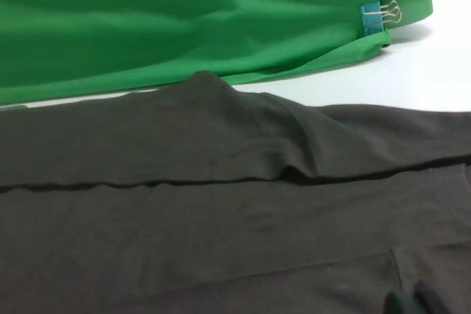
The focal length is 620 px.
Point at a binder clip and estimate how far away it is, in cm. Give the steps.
Location: (380, 15)
Edge pixels: (362, 20), (402, 14)
Size in pixels = √((402 - 362)² + (20 - 14)²) = 40 px
True size ≈ 4.4 cm
Depth = focal length · true size / size in pixels = 620 · 4.4 / 40 = 68.2 cm
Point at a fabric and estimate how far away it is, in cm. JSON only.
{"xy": [140, 249], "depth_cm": 40.5}
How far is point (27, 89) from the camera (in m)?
0.685
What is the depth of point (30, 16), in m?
0.653
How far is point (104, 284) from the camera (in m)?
0.389
